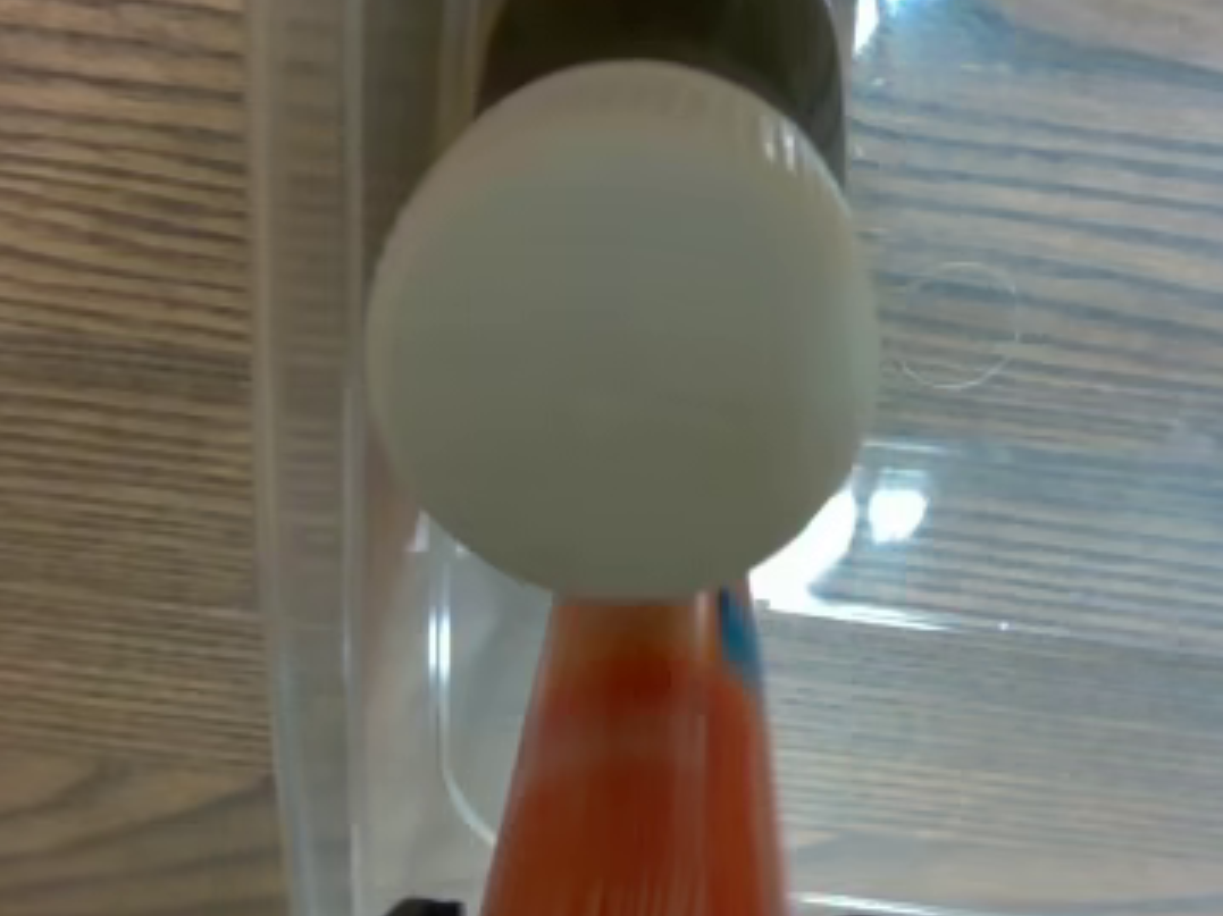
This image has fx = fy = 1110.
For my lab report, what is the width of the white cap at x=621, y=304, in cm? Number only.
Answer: 2.7
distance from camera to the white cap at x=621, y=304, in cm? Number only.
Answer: 5.8
